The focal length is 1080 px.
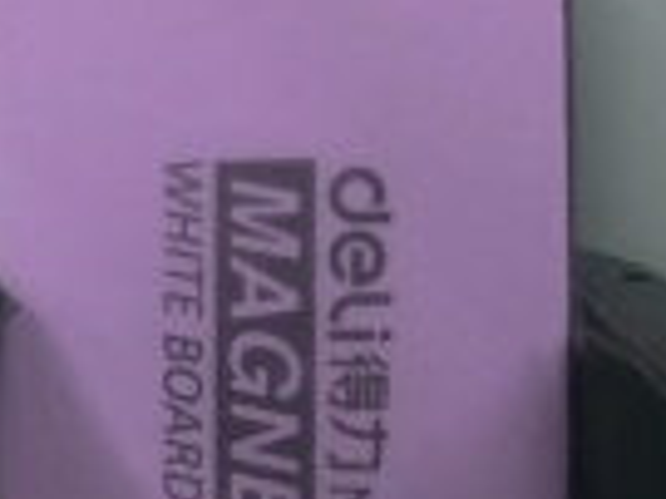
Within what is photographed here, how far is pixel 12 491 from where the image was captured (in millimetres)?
80

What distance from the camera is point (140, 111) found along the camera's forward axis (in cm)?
8.1

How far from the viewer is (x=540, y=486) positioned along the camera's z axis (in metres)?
0.081

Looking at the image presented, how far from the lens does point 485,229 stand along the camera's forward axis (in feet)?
0.267

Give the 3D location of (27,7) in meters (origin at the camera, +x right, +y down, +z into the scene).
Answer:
(-0.024, -0.019, 0.082)

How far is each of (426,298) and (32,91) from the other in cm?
3.4

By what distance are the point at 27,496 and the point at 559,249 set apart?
4.4 cm

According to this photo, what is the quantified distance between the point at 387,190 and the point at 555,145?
0.042ft

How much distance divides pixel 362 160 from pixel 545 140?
13mm

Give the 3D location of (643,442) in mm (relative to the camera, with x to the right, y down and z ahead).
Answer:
(21, 13, 76)

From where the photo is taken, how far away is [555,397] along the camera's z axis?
8.1cm

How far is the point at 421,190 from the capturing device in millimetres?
81

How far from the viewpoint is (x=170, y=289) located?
0.262 ft

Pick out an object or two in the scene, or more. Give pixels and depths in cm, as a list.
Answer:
- purple eraser (273, 308): 8.0 cm

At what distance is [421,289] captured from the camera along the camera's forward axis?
0.081 m
